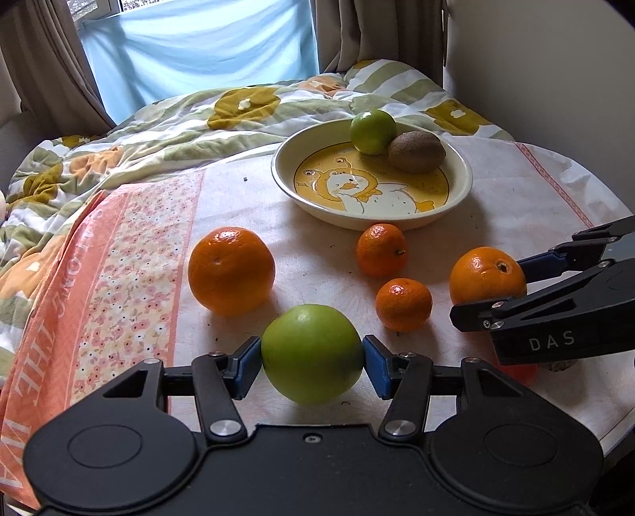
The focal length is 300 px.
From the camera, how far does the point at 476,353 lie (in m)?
0.175

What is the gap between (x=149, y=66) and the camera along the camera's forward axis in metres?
1.045

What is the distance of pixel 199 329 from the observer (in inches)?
8.15

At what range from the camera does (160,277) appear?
0.242 metres

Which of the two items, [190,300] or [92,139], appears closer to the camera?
[190,300]

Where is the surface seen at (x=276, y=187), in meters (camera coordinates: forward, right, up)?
(0.307, -0.039, 0.094)

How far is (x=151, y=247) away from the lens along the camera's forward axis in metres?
0.268

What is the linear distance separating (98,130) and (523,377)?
5.803ft

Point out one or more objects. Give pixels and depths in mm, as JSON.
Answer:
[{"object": "kiwi", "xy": [417, 152], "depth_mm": 267}, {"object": "cream bowl", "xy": [462, 171], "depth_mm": 257}, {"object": "green apple", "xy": [312, 353], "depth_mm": 124}, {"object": "flowered quilt", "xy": [159, 123], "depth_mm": 943}]

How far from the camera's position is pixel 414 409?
6.9cm

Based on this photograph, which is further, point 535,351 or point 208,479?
point 535,351

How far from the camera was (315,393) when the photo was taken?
128mm

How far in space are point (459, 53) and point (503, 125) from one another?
16.68 inches

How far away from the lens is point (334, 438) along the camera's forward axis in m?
0.060

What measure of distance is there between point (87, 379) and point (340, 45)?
138.0 cm

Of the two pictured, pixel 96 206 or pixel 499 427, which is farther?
pixel 96 206

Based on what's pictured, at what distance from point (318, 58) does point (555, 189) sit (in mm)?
1247

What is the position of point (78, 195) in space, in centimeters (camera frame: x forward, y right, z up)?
(73.8, -78.8, 26.9)
